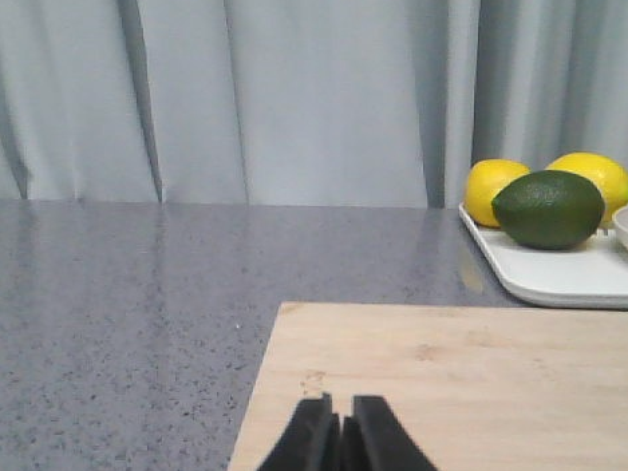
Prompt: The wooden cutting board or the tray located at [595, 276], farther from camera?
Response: The tray

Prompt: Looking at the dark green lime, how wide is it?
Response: Around 3.3 inches

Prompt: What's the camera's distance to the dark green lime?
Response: Around 20.3 inches

